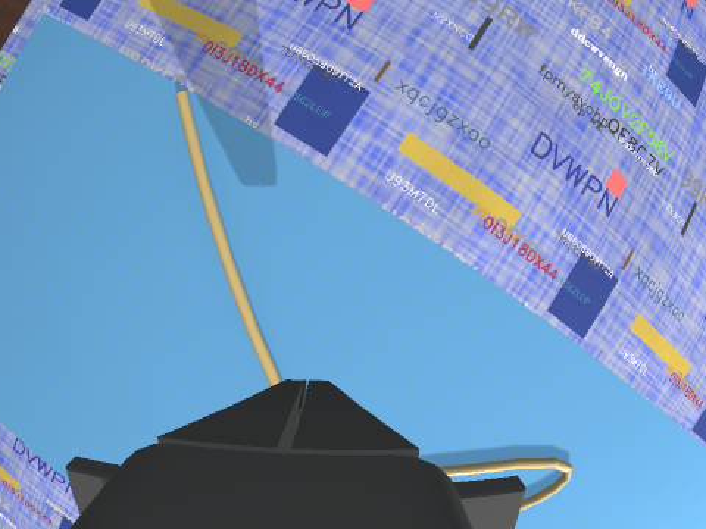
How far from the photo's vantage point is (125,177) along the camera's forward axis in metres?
0.184

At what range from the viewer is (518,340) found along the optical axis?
197mm

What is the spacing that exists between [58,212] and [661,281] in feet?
1.079

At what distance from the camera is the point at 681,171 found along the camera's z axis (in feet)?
0.625

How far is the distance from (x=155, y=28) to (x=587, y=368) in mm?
285

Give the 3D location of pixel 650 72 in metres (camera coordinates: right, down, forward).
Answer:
(0.171, -0.108, 0.185)

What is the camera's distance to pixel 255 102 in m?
0.183

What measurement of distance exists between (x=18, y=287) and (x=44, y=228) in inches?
1.59

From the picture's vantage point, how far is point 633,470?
208mm

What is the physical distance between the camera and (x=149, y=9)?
176 mm

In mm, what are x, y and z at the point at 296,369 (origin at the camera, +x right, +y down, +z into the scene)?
(-26, 49, 195)

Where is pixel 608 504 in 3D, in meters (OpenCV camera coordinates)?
(0.166, 0.153, 0.210)

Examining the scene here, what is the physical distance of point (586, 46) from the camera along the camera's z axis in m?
0.183

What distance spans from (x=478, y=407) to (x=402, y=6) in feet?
0.658

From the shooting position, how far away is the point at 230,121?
18.3 centimetres

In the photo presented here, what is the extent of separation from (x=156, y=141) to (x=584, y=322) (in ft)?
0.758

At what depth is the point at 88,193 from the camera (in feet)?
0.604
